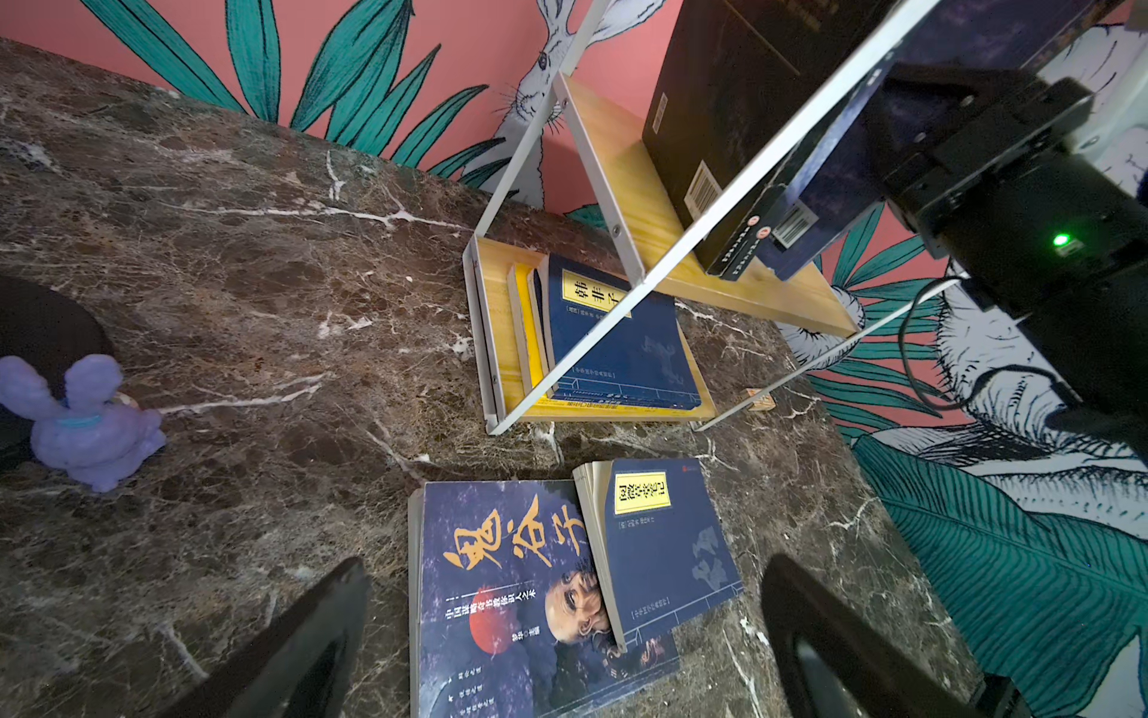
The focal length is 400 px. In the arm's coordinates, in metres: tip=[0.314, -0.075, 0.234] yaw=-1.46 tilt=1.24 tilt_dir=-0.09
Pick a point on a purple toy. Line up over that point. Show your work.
Purple toy: at (93, 437)
Where the gripper would land: (372, 670)
Gap right in the picture ≈ -0.158 m
Gap up in the picture ≈ 0.074 m
Picture right, in the arm's axes = (cos(yaw), sin(yaw)) = (cos(-1.46), sin(-1.46)) = (0.111, -0.994)
Picture up, in the arm's axes = (-sin(yaw), cos(yaw)) = (0.994, 0.111)
Move = gap right * picture right + gap up * picture up = -0.158 * (0.111, -0.994) + 0.074 * (0.994, 0.111) = (0.056, 0.165) m
New position = tip + move = (0.314, -0.075) + (0.056, 0.165) = (0.370, 0.090) m
Length of the move = sqrt(0.056^2 + 0.165^2) = 0.174 m
Already lined up (within 0.02 m)? 0.174 >= 0.02, so no
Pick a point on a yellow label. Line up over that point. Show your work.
Yellow label: at (640, 489)
Where the gripper would land: (372, 670)
Gap right in the picture ≈ 0.193 m
Gap up in the picture ≈ 0.129 m
Picture right, in the arm's axes = (cos(yaw), sin(yaw)) = (cos(-1.46), sin(-1.46)) = (0.111, -0.994)
Picture up, in the arm's axes = (-sin(yaw), cos(yaw)) = (0.994, 0.111)
Move = gap right * picture right + gap up * picture up = 0.193 * (0.111, -0.994) + 0.129 * (0.994, 0.111) = (0.150, -0.178) m
New position = tip + move = (0.314, -0.075) + (0.150, -0.178) = (0.464, -0.253) m
Length of the move = sqrt(0.150^2 + (-0.178)^2) = 0.233 m
Already lined up (within 0.02 m)? 0.233 >= 0.02, so no
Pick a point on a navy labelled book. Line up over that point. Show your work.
Navy labelled book: at (667, 572)
Where the gripper would land: (372, 670)
Gap right in the picture ≈ 0.225 m
Gap up in the picture ≈ 0.071 m
Picture right, in the arm's axes = (cos(yaw), sin(yaw)) = (cos(-1.46), sin(-1.46)) = (0.111, -0.994)
Picture up, in the arm's axes = (-sin(yaw), cos(yaw)) = (0.994, 0.111)
Move = gap right * picture right + gap up * picture up = 0.225 * (0.111, -0.994) + 0.071 * (0.994, 0.111) = (0.096, -0.216) m
New position = tip + move = (0.314, -0.075) + (0.096, -0.216) = (0.410, -0.291) m
Length of the move = sqrt(0.096^2 + (-0.216)^2) = 0.236 m
Already lined up (within 0.02 m)? 0.236 >= 0.02, so no
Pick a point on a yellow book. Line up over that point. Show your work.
Yellow book: at (520, 273)
Where the gripper would land: (372, 670)
Gap right in the picture ≈ 0.045 m
Gap up in the picture ≈ 0.300 m
Picture right, in the arm's axes = (cos(yaw), sin(yaw)) = (cos(-1.46), sin(-1.46)) = (0.111, -0.994)
Picture up, in the arm's axes = (-sin(yaw), cos(yaw)) = (0.994, 0.111)
Move = gap right * picture right + gap up * picture up = 0.045 * (0.111, -0.994) + 0.300 * (0.994, 0.111) = (0.303, -0.011) m
New position = tip + move = (0.314, -0.075) + (0.303, -0.011) = (0.617, -0.086) m
Length of the move = sqrt(0.303^2 + (-0.011)^2) = 0.303 m
Already lined up (within 0.02 m)? 0.303 >= 0.02, so no
